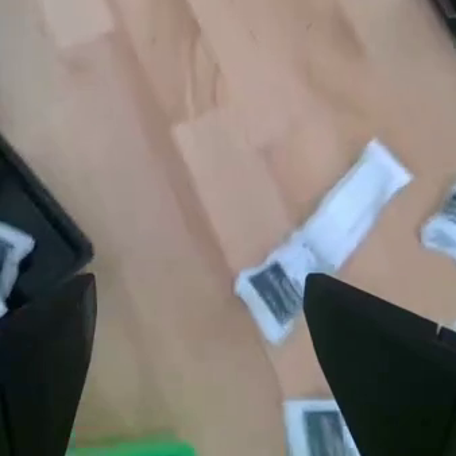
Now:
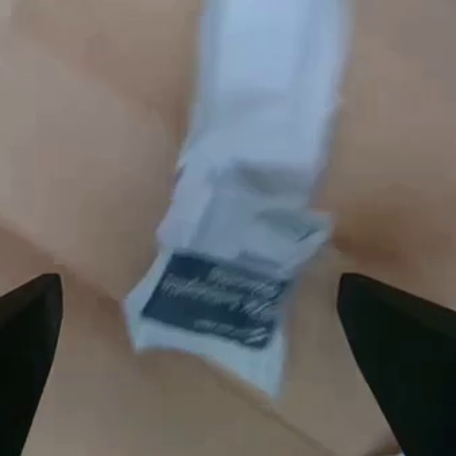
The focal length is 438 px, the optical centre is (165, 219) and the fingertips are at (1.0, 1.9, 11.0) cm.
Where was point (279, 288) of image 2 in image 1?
[298, 300]
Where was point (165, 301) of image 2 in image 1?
[257, 278]
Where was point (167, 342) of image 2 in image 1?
[245, 296]
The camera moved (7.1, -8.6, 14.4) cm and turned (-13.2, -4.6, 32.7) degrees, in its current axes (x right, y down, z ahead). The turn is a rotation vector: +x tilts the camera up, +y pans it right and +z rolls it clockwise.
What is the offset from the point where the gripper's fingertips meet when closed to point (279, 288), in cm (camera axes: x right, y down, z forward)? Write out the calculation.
Match in image 1: (298, 300)
Lens distortion: small
Corrected for the turn = (298, 300) rotated by (13.2, 4.6, -32.7) degrees = (332, 107)
Parallax in y = 107 - 288 = -181 px
Pixels from centre = 107 - 219 = -112 px
Depth = (focal length × move down - pixels from centre × move ahead) / parallax = (438 × (-8.6) - (-112) × 14.4) / (-181) = (-3766.8 - (-1612.8)) / (-181) = -2154 / (-181) = 11.9 cm
Right of the camera = (x - centre x) × depth / focal length = (279 - 165) × 11.9 / 438 = 3.1 cm
Down from the camera = (y - centre y) × depth / focal length = (288 - 219) × 11.9 / 438 = 1.9 cm
Offset = (right, down, depth) - fingertips = (3.1, 1.9, 11.9) - (1.0, 1.9, 11.0) = (2.1, 0.0, 0.9) cm
Would the fingertips close on that exact spot? maybe
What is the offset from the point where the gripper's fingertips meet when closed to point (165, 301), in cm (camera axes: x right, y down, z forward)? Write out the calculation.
Match in image 1: (257, 278)
Lens distortion: small
Corrected for the turn = (257, 278) rotated by (13.2, 4.6, -32.7) degrees = (283, 111)
Parallax in y = 111 - 301 = -190 px
Pixels from centre = 111 - 219 = -108 px
Depth = (focal length × move down - pixels from centre × move ahead) / parallax = (438 × (-8.6) - (-108) × 14.4) / (-190) = (-3766.8 - (-1555.2)) / (-190) = -2211.6 / (-190) = 11.6 cm
Right of the camera = (x - centre x) × depth / focal length = (165 - 165) × 11.6 / 438 = 0.0 cm
Down from the camera = (y - centre y) × depth / focal length = (301 - 219) × 11.6 / 438 = 2.2 cm
Offset = (right, down, depth) - fingertips = (0.0, 2.2, 11.6) - (1.0, 1.9, 11.0) = (-1.0, 0.3, 0.6) cm
Would the fingertips close on that exact spot? maybe
